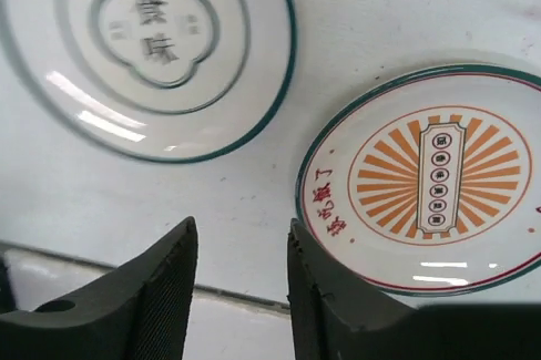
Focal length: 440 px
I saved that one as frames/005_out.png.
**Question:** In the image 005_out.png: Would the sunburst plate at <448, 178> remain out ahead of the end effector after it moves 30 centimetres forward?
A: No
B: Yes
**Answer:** A

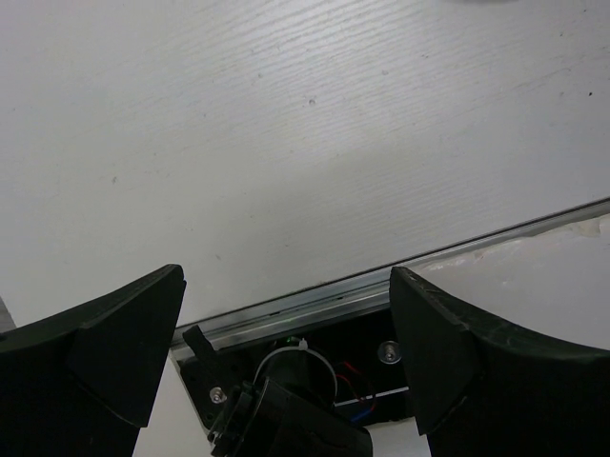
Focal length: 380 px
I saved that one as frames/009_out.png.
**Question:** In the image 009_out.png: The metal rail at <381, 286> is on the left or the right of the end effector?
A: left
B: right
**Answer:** B

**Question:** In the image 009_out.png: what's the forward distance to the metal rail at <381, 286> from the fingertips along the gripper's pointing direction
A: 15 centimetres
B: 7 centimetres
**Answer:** B

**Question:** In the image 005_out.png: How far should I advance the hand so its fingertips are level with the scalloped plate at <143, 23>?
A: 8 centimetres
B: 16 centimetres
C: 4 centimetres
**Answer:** B

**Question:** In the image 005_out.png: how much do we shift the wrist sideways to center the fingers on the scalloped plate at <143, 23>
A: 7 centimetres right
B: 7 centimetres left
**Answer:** B

